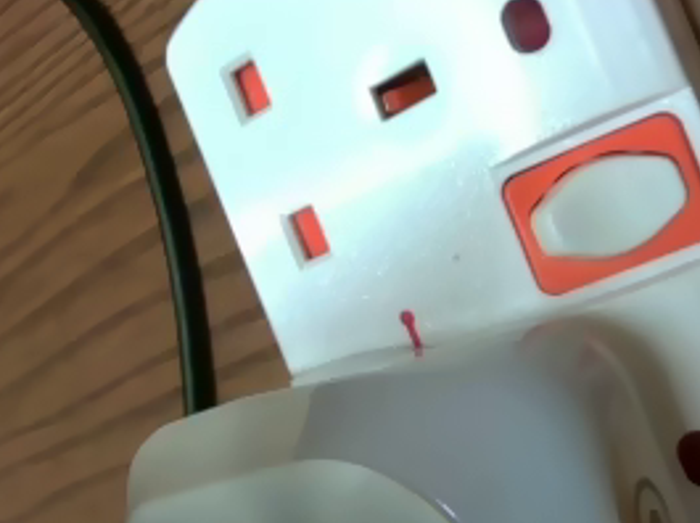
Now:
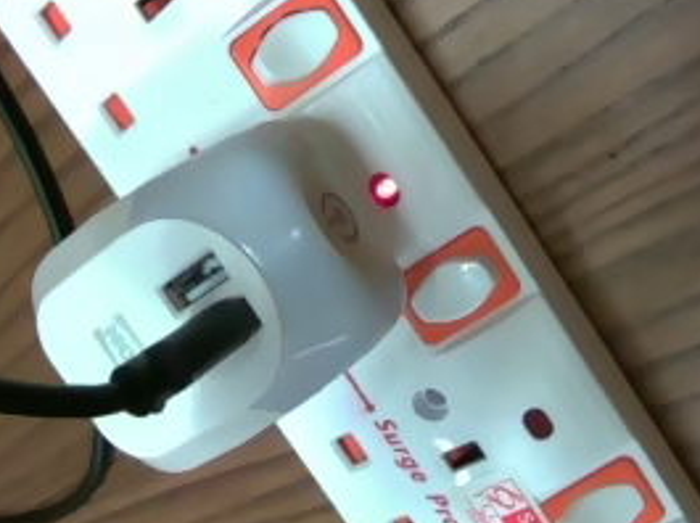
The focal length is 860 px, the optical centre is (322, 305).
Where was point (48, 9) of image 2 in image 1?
[245, 70]
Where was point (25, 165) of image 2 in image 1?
[166, 247]
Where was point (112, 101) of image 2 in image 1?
[303, 216]
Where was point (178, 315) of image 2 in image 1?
out of view
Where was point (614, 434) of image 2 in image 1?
out of view
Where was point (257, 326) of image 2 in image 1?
out of view
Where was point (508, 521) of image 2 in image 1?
out of view
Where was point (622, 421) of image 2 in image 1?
out of view
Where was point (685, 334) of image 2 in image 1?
out of view
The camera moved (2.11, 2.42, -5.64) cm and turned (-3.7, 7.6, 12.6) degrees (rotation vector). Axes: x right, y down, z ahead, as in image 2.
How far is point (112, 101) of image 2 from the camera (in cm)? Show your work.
Same point in image 1: (303, 216)
Lens distortion: small
Corrected for the turn = (303, 216) rotated by (3.7, -7.6, -12.6) degrees = (162, 177)
Disparity in y = 177 − 101 = 76 px
Pixels from centre = 177 − 305 = -128 px
Depth = (focal length × move down − pixels from centre × move ahead) / disparity = (860 × 2.42 − (-128) × (-5.64)) / 76 = (2081.2 − 721.92) / 76 = 1359.28 / 76 = 17.9 cm
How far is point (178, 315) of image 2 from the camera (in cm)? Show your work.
Same point in image 1: out of view, so can't triangulate
Depth ≈ 14.6 cm
